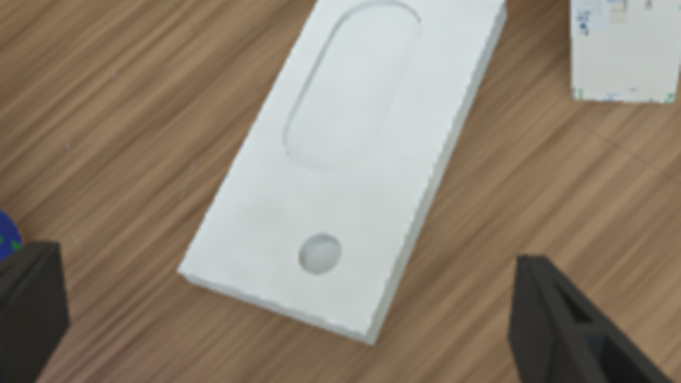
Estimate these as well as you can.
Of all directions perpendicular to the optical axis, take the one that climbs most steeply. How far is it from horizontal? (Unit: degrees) 32
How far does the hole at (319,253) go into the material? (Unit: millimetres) 5
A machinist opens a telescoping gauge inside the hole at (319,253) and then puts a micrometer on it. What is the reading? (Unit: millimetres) 11
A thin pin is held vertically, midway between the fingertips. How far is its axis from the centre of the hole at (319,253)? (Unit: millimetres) 35
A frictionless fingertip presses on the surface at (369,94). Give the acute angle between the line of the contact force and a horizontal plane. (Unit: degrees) 90
